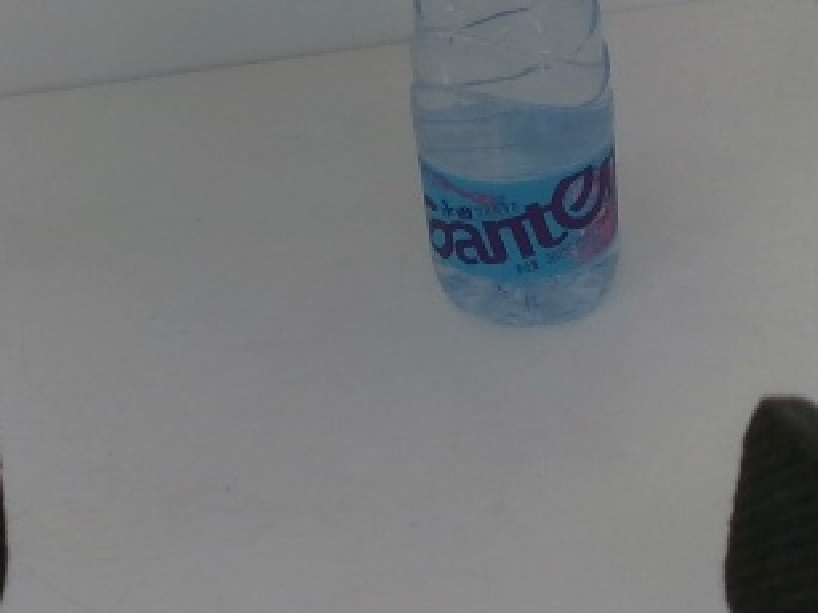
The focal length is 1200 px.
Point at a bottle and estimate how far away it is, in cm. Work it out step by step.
Position in the image: (507, 43)
Edges: (415, 73), (609, 63)
Size in pixels = sqrt((609 - 415)^2 + (73 - 63)^2) = 194 px
True size ≈ 6.2 cm
Depth = focal length * true size / size in pixels = 1200 * 6.2 / 194 = 38.4 cm
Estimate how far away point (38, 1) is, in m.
0.630
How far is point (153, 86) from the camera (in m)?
0.639
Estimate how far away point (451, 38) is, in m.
0.370
